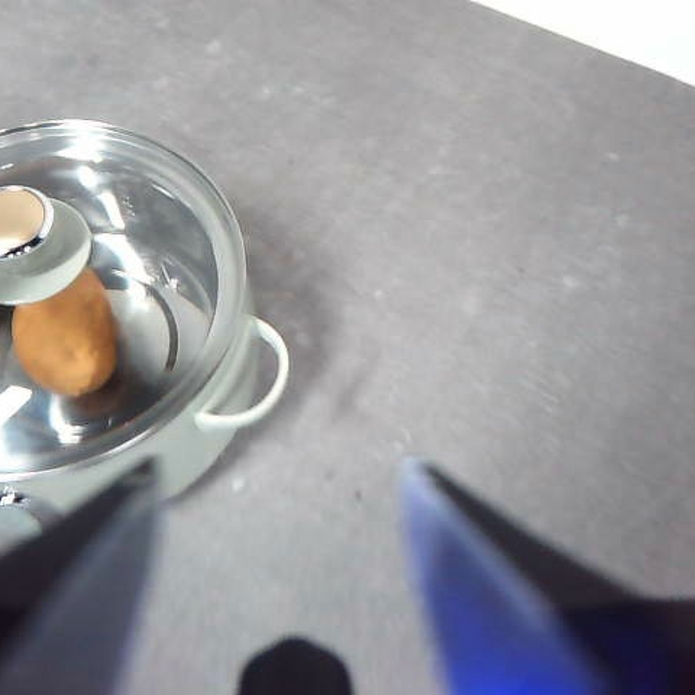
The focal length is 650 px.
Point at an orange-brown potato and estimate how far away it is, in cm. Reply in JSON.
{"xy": [67, 338], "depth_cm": 40.4}
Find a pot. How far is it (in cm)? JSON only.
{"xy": [246, 382], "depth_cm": 39.5}
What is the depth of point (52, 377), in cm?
40.7
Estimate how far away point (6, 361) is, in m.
0.471
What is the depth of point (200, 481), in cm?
47.1
